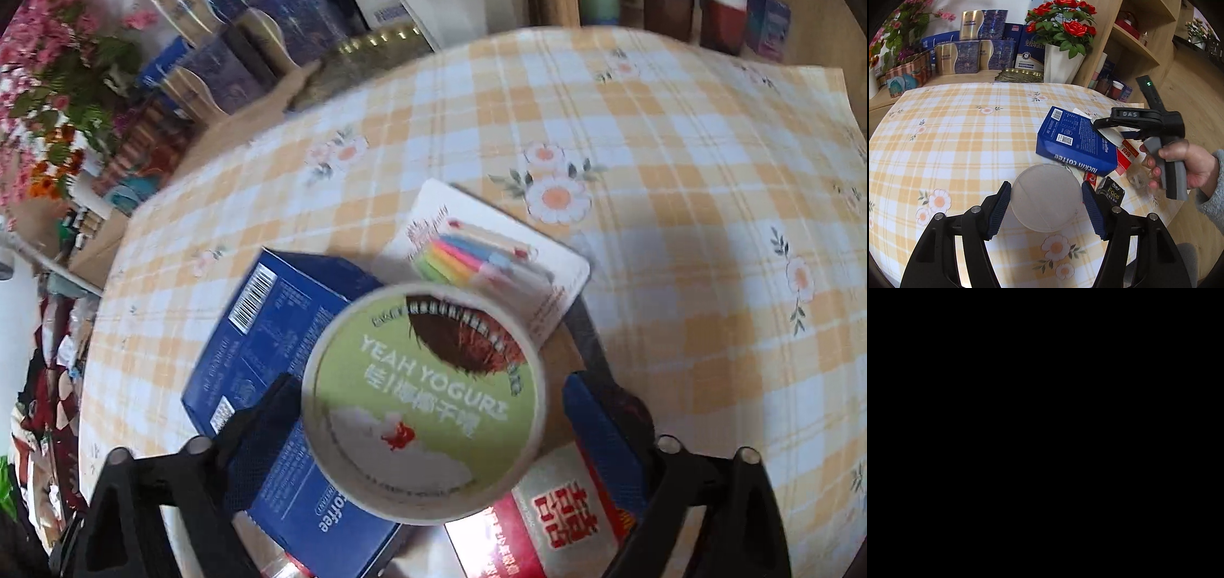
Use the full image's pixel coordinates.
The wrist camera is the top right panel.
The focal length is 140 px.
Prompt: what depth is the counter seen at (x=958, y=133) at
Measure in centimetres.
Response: 22.8

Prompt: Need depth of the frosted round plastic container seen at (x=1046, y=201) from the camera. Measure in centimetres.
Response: 10.7

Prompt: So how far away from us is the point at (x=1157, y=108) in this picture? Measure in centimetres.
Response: 15.8

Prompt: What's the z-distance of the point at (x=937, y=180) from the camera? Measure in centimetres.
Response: 15.6

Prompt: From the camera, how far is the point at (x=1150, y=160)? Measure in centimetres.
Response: 17.5

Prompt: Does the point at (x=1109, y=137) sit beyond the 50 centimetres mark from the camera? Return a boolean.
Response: false

